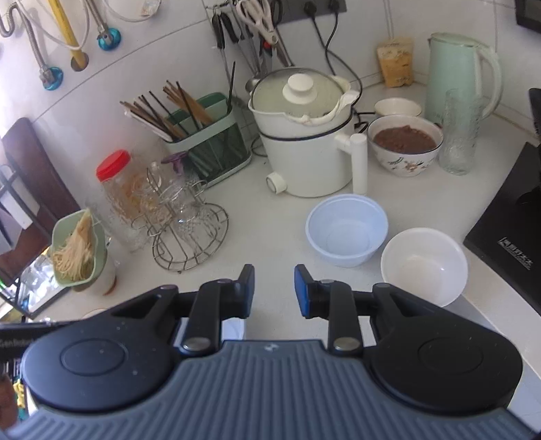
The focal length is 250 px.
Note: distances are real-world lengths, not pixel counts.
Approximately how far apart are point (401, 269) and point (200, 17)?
0.641 m

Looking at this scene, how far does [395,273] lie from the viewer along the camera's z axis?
311 mm

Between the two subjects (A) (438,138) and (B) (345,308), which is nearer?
(B) (345,308)

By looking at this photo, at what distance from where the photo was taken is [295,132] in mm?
364

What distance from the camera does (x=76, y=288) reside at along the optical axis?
0.362 metres

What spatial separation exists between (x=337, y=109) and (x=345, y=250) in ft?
0.697

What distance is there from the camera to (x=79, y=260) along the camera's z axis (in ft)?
1.171

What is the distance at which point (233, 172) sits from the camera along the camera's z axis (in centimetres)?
57.9

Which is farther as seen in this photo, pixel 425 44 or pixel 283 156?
pixel 425 44

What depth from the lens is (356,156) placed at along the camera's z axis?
13.97 inches

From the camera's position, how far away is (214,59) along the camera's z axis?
0.505 meters

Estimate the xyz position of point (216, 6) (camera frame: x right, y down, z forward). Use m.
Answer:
(-0.116, -0.451, 0.391)

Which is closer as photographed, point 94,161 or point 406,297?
point 406,297

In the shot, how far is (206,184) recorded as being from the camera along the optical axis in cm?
55.8

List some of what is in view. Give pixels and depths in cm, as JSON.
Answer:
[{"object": "flowered bowl", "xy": [404, 144], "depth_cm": 42.6}, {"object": "smaller plastic bowl", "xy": [346, 229], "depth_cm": 39.9}]

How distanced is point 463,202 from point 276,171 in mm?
356

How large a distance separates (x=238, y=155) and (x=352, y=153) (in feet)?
0.980

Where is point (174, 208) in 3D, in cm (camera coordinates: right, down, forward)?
(-15.1, -1.7, 38.2)
